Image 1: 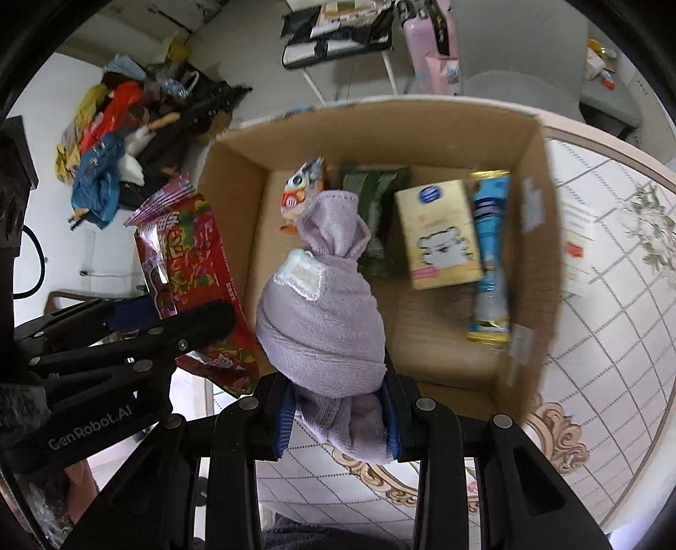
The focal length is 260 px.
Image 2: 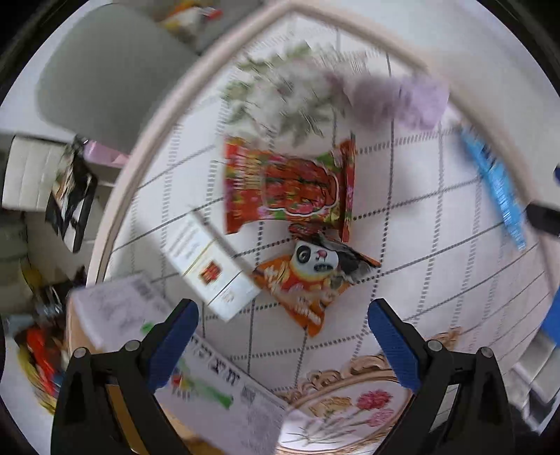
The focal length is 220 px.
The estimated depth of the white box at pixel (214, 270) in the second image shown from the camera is 20.6 cm.
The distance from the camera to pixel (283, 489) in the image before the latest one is 33.6 cm.
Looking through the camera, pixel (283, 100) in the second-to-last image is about 122.2 cm away.
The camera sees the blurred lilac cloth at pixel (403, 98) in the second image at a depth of 16.0 cm.
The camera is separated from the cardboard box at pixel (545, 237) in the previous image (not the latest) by 15.0 cm.
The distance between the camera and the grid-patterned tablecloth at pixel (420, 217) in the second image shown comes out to 17.0 cm.
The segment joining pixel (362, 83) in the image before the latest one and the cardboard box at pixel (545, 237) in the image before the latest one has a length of 135.2 cm.
